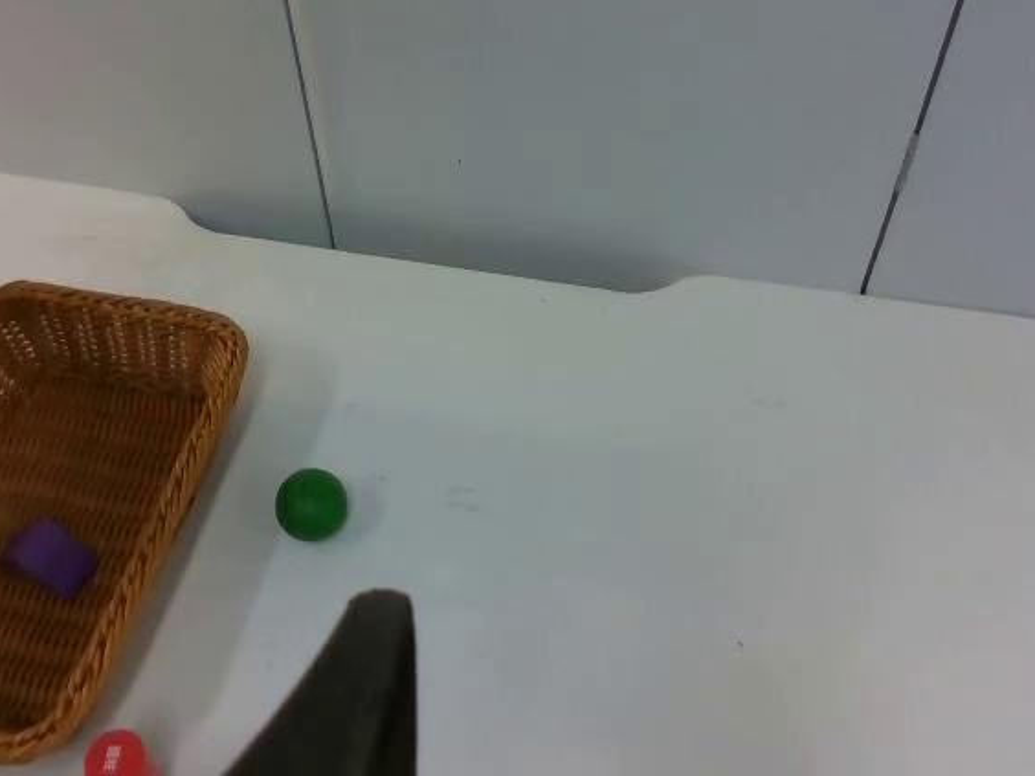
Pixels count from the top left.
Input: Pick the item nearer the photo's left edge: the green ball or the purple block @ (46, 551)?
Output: the purple block
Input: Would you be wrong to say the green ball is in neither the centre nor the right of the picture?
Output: no
